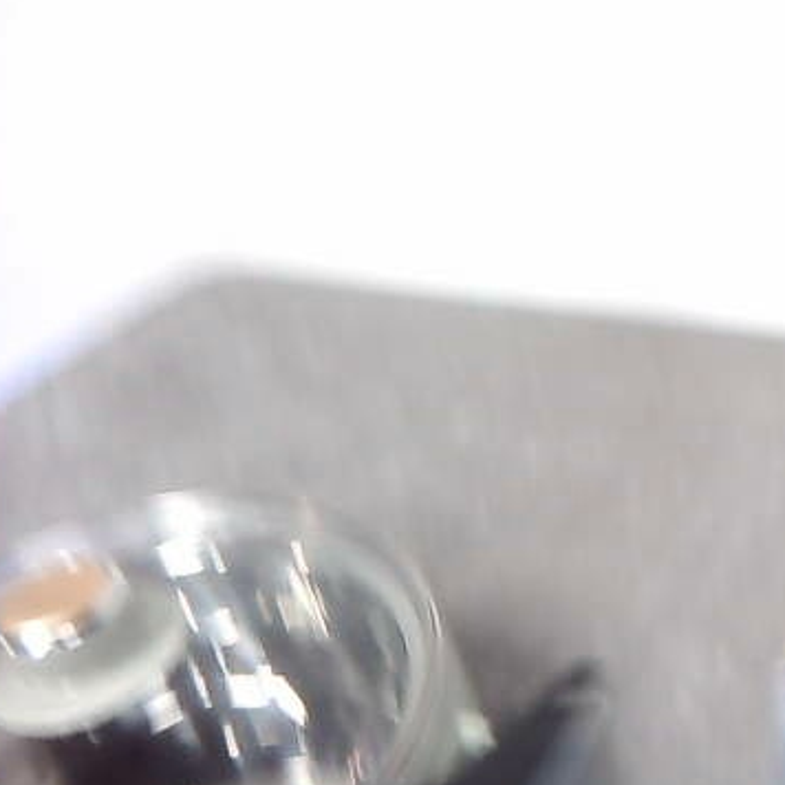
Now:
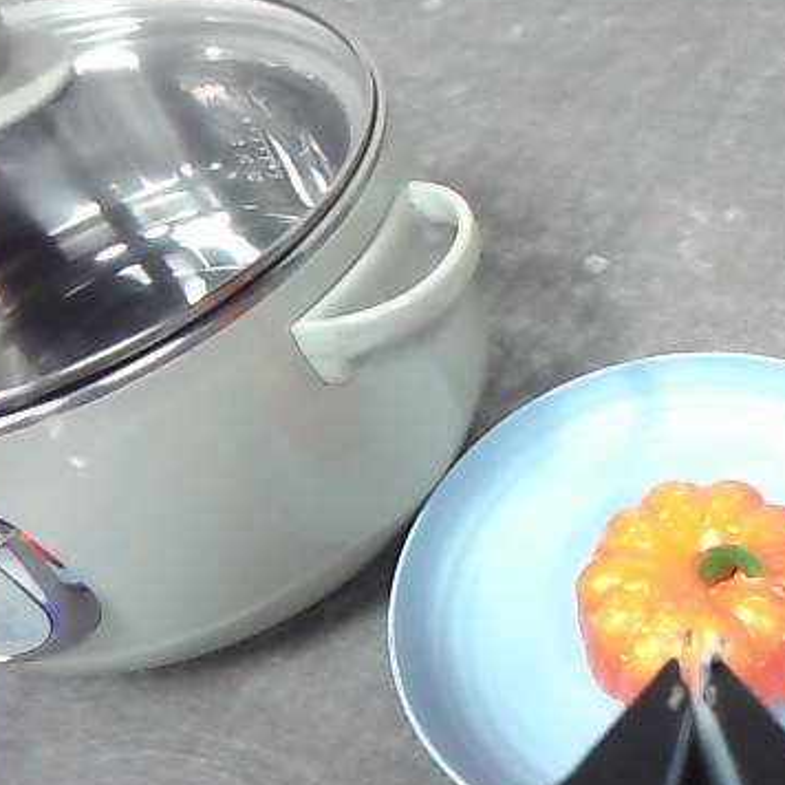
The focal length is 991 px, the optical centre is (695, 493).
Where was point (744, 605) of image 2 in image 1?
out of view
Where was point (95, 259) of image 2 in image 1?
[152, 720]
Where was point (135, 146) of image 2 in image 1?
[203, 624]
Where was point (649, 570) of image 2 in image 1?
out of view
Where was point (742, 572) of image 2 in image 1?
out of view
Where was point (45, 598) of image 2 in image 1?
out of view
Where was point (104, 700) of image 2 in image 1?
out of view
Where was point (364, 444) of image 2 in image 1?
out of view
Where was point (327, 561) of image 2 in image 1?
out of view
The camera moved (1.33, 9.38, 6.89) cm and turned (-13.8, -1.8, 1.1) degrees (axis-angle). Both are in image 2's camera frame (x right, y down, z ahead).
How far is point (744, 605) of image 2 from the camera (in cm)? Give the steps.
Same point in image 1: out of view, so can't triangulate
Estimated depth ≈ 29.2 cm
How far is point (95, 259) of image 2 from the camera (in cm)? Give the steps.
Same point in image 1: (152, 720)
Lens distortion: small
Without the rotation = (152, 720) rotated by (13.8, 1.8, -1.1) degrees = (207, 485)
Parallax in y = 485 - 259 = 226 px
Pixels from centre = 485 - 493 = -8 px
Depth = (focal length * move down - pixels from centre * move ahead) / parallax = (991 * 9.38 - (-8) * 6.89) / 226 = (9295.58 - (-55.12)) / 226 = 9350.7 / 226 = 41.4 cm
